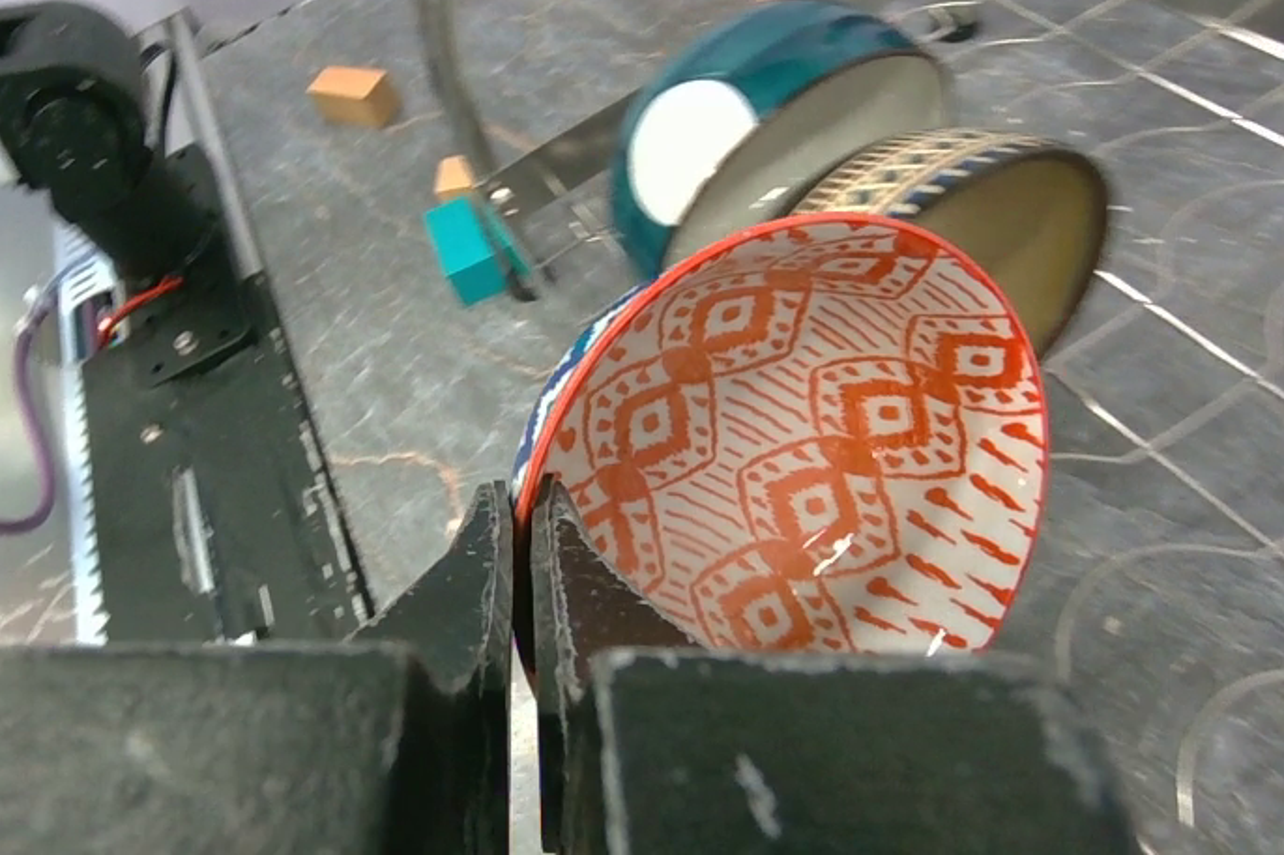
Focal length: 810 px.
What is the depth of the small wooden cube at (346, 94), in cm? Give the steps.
Physical size ≈ 5.7 cm
Edge pixels: (309, 89), (398, 101)
Apparent size = √((398 - 309)² + (101 - 89)²) = 90 px
Distance from the camera = focal length · physical size / apparent size = 810 · 5.7 / 90 = 51.3 cm
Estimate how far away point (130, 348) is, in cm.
44.7
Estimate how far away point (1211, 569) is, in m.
0.257
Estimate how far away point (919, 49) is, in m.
0.231
